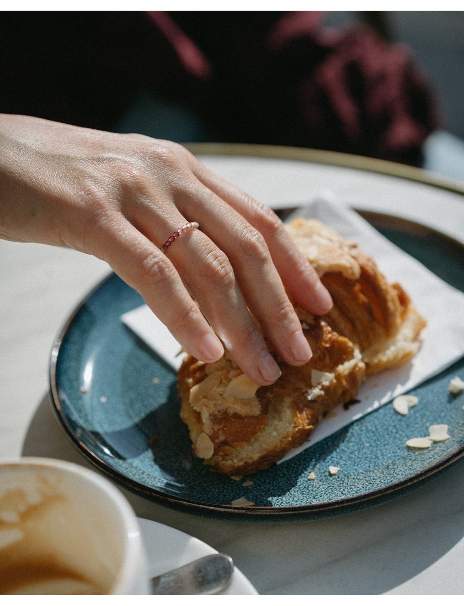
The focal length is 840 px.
* **line length the ring at (178, 233) to the pastry at (314, 385):** 9.6 centimetres.
* **the ring at (178, 233) overall length:** 2.0 centimetres.
